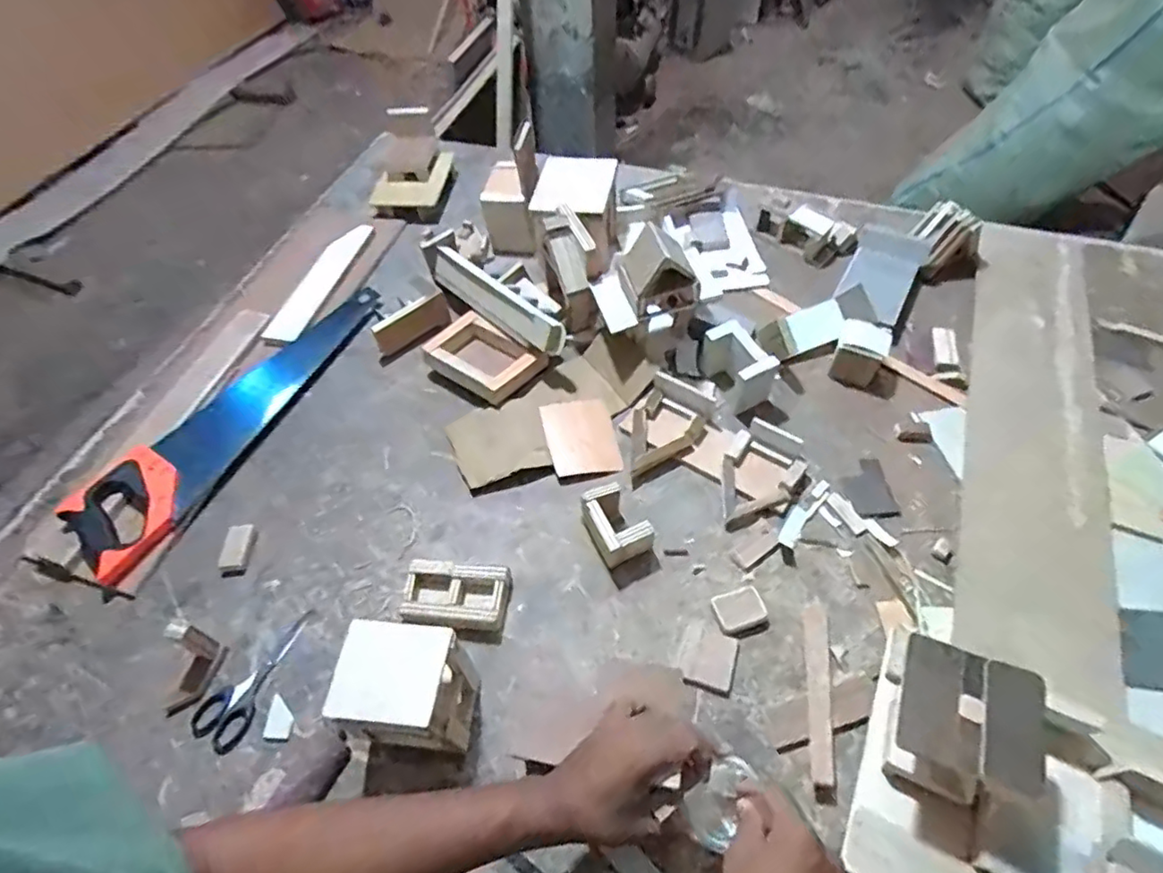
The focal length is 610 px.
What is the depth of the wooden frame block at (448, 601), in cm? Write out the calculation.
Edge pixels: (403, 590), (509, 601)
Actual size across the view: about 11.9 cm
Size in the image = sqrt((509 - 403)^2 + (601 - 590)^2) = 107 px
Distance from the camera = focal length * actual size / size in the image = 610 * 11.9 / 107 = 67.8 cm
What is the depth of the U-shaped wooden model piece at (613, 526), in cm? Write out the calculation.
Edge pixels: (598, 486), (634, 558)
Actual size across the view: about 9.4 cm
Size in the image = sqrt((634 - 598)^2 + (558 - 486)^2) = 80 px
Distance from the camera = focal length * actual size / size in the image = 610 * 9.4 / 80 = 71.7 cm
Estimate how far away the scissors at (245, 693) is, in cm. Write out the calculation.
Edge pixels: (312, 609), (212, 748)
Actual size across the view: about 18.5 cm
Size in the image = sqrt((312 - 212)^2 + (748 - 609)^2) = 171 px
Distance from the camera = focal length * actual size / size in the image = 610 * 18.5 / 171 = 66.0 cm
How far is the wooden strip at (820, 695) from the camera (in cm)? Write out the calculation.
Edge pixels: (813, 601), (824, 792)
Actual size across the view: about 19.3 cm
Size in the image = sqrt((824 - 813)^2 + (792 - 601)^2) = 191 px
Distance from the camera = focal length * actual size / size in the image = 610 * 19.3 / 191 = 61.6 cm
